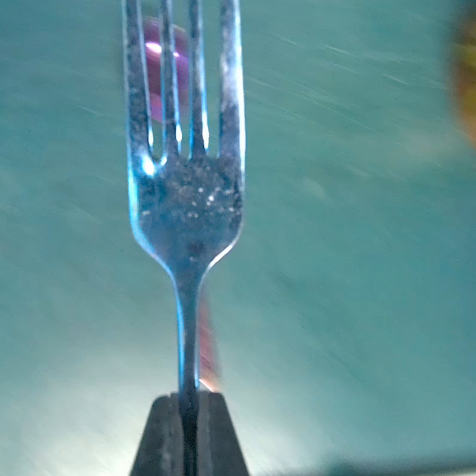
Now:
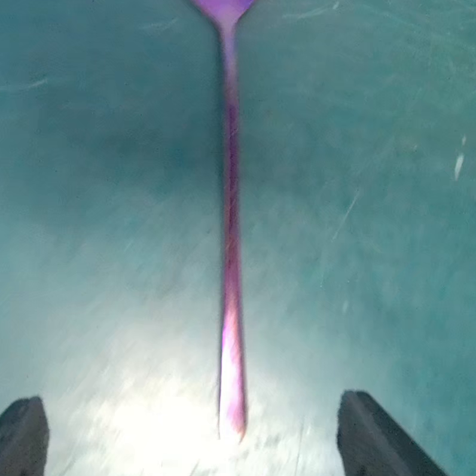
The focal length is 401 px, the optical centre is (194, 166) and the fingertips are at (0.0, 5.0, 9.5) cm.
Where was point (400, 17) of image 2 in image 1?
[268, 108]
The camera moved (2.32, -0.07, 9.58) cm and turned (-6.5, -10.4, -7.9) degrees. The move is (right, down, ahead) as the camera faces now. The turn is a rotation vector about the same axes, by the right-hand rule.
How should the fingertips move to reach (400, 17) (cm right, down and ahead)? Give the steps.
In image 1: (268, 108)
Lens distortion: small
Corrected for the turn = (268, 108) rotated by (6.5, 10.4, 7.9) degrees = (361, 73)
Disparity in y = 73 - 17 = 56 px
Pixels from centre = 73 - 166 = -93 px
Depth = (focal length * move down - pixels from centre * move ahead) / disparity = (401 * (-0.07) - (-93) * 9.58) / 56 = (-28.07 - (-890.94)) / 56 = 862.87 / 56 = 15.4 cm
Right of the camera ≈ 8.0 cm
Down from the camera ≈ -5.4 cm
Offset = (right, down, depth) - fingertips = (8.0, -5.4, 15.4) - (0.0, 5.0, 9.5) = (8.0, -10.4, 5.9) cm
Between the fingers? no
